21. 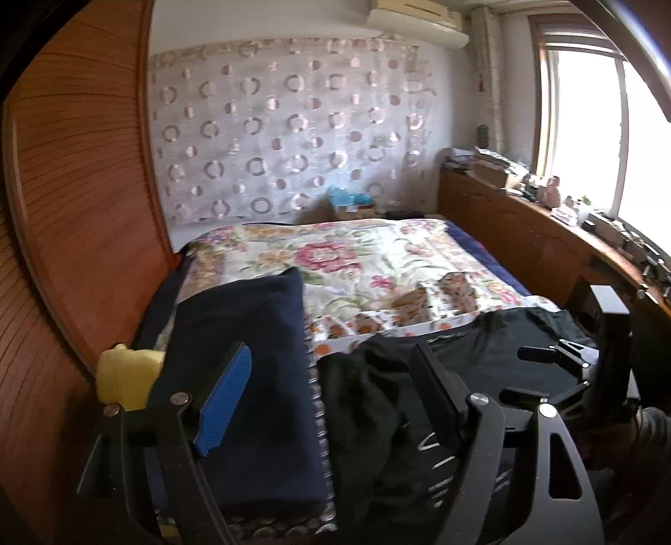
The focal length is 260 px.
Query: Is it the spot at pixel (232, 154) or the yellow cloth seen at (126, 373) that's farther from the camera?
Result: the spot at pixel (232, 154)
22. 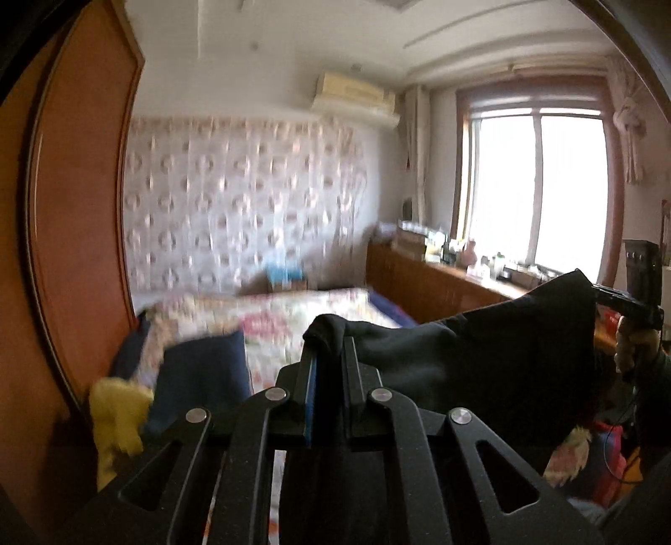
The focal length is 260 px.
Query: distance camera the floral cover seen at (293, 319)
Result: 135.7 centimeters
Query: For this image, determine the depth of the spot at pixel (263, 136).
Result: 185.4 centimeters
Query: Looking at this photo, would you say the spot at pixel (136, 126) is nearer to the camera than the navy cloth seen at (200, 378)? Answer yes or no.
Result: no
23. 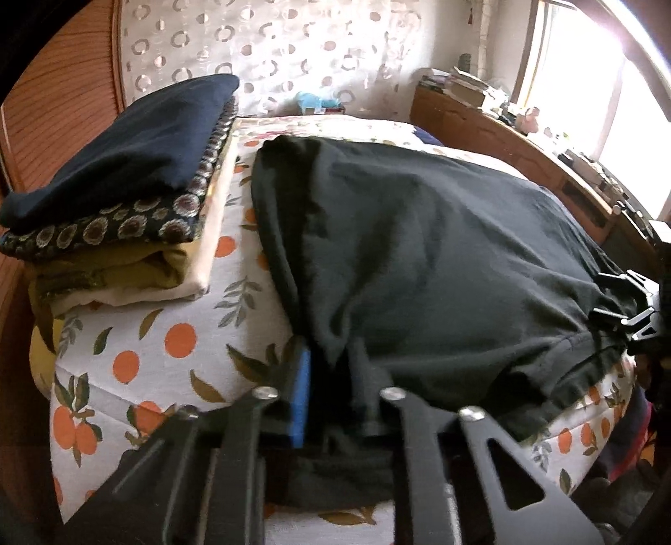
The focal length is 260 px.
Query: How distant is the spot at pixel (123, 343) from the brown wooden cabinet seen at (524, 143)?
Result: 174.6 centimeters
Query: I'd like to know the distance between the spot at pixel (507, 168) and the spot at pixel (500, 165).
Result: 1.6 centimeters
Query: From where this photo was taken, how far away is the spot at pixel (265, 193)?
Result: 19.9 centimeters
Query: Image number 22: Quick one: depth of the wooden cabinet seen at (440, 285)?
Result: 180.1 centimeters
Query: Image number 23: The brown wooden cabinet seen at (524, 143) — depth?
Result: 100.7 centimeters
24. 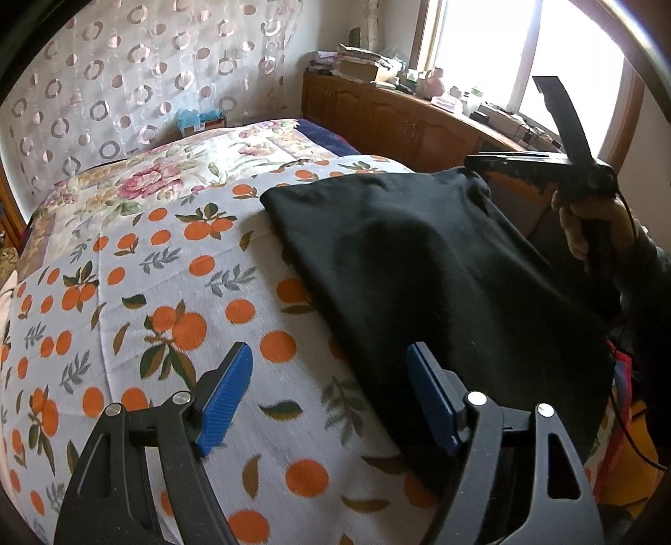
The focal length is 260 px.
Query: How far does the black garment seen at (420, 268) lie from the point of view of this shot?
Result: 15.5 centimeters
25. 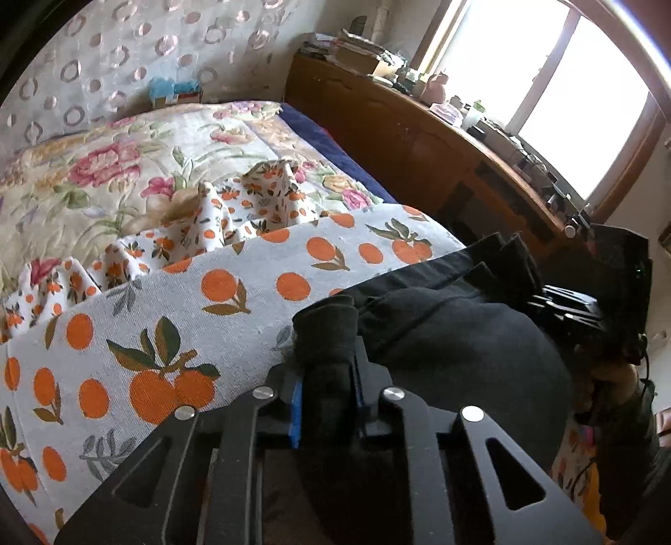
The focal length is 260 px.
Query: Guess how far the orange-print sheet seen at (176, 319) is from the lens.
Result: 11.9 centimeters
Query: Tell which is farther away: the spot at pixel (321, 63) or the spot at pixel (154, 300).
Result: the spot at pixel (321, 63)
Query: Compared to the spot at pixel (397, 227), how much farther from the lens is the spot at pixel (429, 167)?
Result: 88.8 centimeters
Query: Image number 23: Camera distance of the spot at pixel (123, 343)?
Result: 11.4 centimeters
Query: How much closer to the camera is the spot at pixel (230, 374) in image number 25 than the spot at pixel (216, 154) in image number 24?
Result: 73.9 centimeters
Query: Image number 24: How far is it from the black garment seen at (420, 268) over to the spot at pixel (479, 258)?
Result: 6.7 centimeters
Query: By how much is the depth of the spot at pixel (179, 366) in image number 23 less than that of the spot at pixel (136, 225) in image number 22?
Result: 150.0 centimeters
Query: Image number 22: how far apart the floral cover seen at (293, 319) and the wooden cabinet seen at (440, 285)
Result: 111.7 centimeters
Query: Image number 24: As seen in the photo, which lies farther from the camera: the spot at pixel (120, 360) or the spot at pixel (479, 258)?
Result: the spot at pixel (479, 258)
